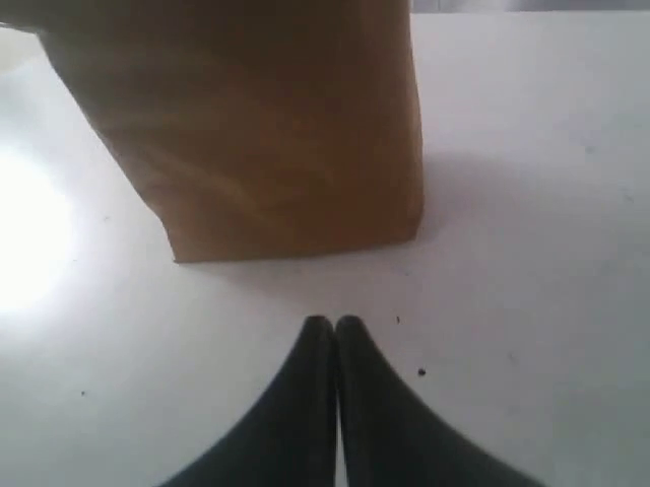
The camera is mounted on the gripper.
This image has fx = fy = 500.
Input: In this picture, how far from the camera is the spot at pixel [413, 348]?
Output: ~31.3 cm.
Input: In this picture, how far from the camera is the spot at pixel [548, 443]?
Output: ~25.2 cm.
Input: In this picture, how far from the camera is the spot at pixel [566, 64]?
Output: ~55.2 cm.
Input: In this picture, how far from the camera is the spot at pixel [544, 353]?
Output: ~29.1 cm.
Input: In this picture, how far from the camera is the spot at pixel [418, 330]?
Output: ~32.2 cm.
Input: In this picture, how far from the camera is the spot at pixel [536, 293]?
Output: ~32.4 cm.
